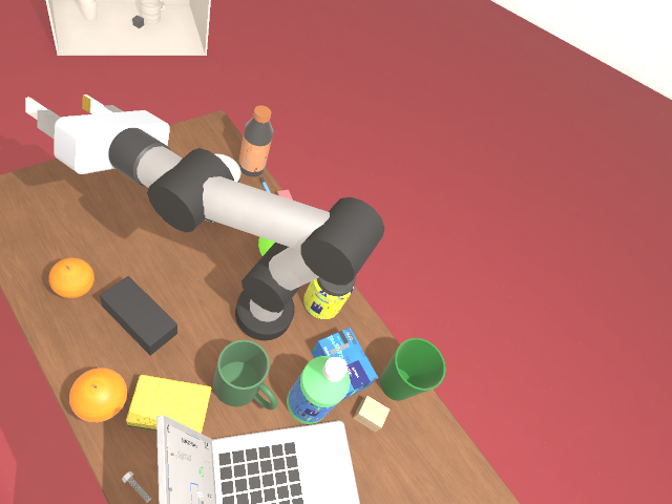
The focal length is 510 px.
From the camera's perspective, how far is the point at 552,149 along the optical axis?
2.370 meters

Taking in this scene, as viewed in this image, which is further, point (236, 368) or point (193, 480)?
point (236, 368)

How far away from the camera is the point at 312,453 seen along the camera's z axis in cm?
76.8

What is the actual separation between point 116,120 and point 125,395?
375 millimetres

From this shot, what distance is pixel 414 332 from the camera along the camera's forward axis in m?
1.669

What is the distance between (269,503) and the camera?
28.27 inches

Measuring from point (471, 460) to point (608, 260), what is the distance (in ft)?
5.110

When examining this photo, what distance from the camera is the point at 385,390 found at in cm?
84.8

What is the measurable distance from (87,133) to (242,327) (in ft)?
1.214

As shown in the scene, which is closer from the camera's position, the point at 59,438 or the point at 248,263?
the point at 248,263

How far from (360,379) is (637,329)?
1.581 meters

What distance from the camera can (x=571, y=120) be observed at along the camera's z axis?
253.5cm

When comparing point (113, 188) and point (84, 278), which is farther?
point (113, 188)

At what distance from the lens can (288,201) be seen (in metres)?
0.619

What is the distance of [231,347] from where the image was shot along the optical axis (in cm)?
74.7

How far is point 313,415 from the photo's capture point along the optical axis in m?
0.756

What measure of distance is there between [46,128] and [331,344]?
0.508m

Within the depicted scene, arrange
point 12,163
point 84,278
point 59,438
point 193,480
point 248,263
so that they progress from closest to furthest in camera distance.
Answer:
point 193,480, point 84,278, point 248,263, point 59,438, point 12,163

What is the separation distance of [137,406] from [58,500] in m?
0.684

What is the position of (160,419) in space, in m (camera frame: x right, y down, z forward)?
(-0.196, 0.187, 0.573)

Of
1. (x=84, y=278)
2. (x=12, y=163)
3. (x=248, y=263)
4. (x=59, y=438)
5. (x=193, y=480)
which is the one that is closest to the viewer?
(x=193, y=480)

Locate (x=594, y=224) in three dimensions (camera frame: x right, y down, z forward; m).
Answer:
(1.098, -0.118, 2.182)

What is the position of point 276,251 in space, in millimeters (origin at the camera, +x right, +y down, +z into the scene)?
(-86, -1, 747)
